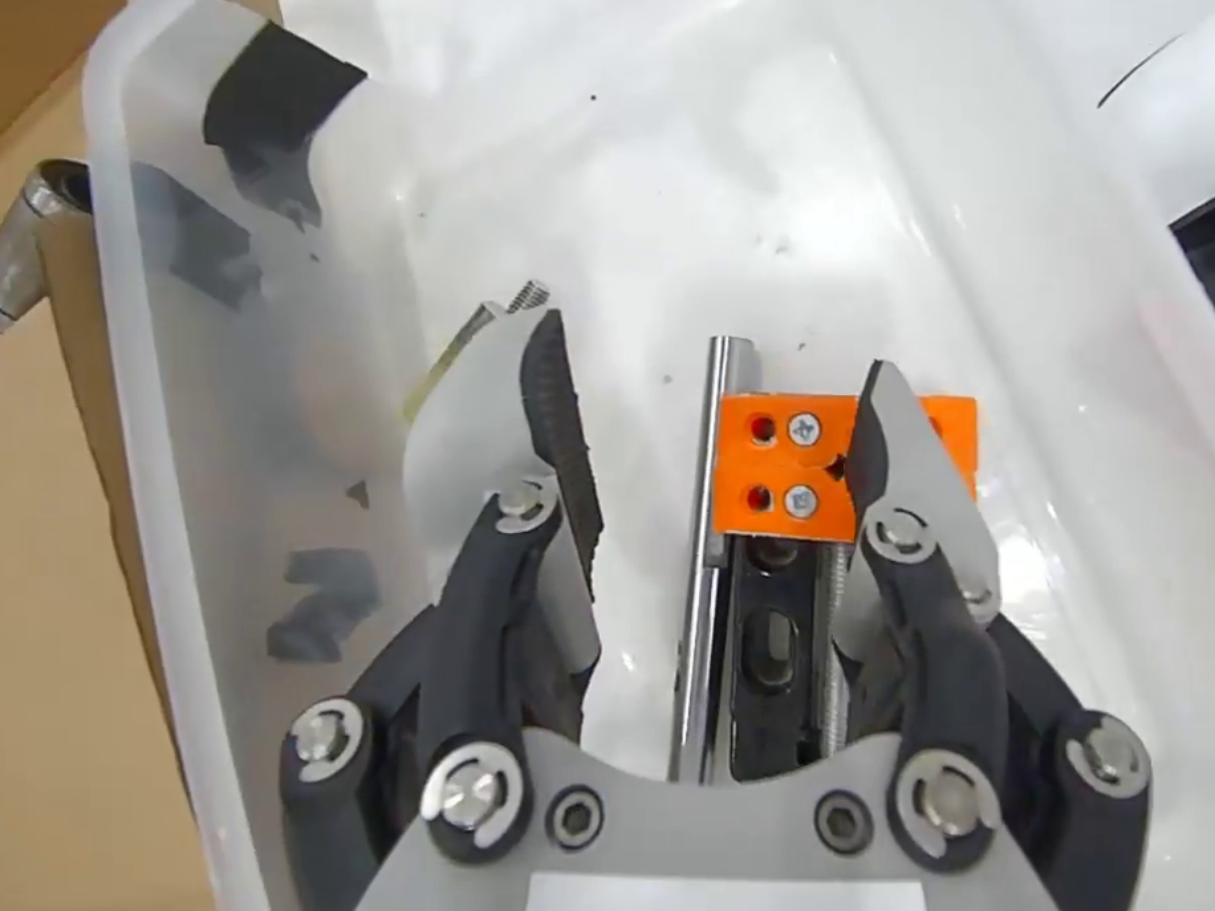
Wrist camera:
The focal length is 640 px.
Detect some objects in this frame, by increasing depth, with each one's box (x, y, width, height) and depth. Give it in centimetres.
- metal screw: [918, 768, 62, 71], 5.9 cm
- metal screw: [440, 761, 64, 70], 5.9 cm
- metal screw: [546, 785, 58, 66], 6.1 cm
- metal screw: [814, 790, 59, 67], 6.2 cm
- metal screw: [1066, 715, 84, 85], 6.9 cm
- metal screw: [293, 711, 53, 53], 7.2 cm
- metal screw: [783, 484, 35, 36], 13.3 cm
- orange metal block: [712, 394, 266, 148], 13.6 cm

